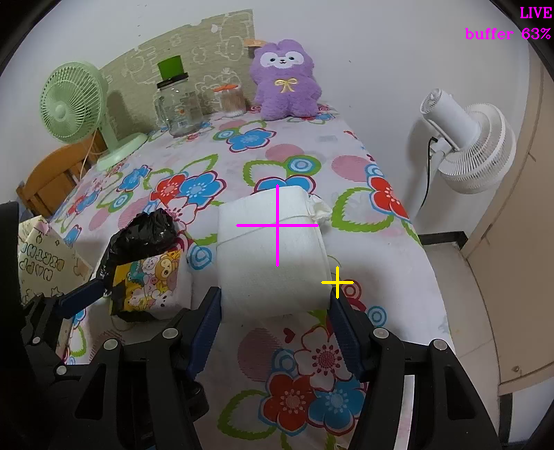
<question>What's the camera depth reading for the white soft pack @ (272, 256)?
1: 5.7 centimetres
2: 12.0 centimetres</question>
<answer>2</answer>
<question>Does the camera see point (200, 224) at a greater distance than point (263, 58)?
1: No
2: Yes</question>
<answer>1</answer>
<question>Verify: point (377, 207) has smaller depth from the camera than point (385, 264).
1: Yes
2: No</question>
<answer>2</answer>
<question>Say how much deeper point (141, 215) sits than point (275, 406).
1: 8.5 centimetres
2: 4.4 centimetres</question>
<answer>1</answer>
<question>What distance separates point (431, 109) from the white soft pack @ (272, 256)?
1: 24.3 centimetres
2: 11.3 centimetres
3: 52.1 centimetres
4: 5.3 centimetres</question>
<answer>3</answer>
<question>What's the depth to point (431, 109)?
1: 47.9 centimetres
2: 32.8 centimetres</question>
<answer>2</answer>
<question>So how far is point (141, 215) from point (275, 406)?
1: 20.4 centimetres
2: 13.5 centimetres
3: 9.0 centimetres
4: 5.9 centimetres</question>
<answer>1</answer>
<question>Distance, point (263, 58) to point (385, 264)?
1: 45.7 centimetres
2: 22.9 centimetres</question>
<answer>1</answer>
